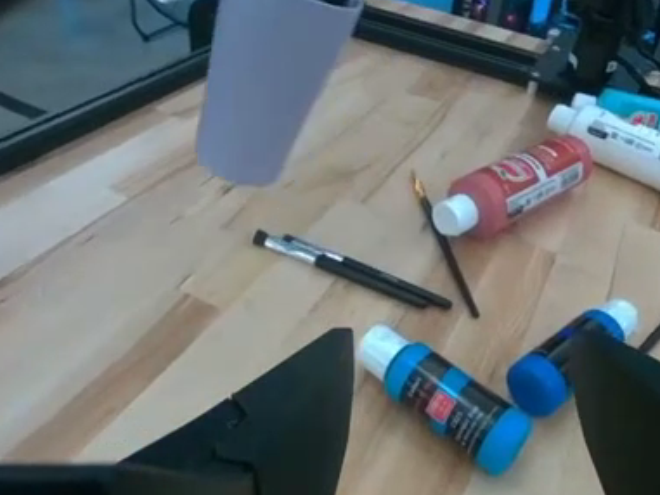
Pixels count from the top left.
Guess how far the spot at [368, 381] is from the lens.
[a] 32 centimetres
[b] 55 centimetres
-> [a]
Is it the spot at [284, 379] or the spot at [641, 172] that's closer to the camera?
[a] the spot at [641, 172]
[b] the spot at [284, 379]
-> [b]
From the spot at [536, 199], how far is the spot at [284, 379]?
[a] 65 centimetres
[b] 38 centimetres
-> [b]
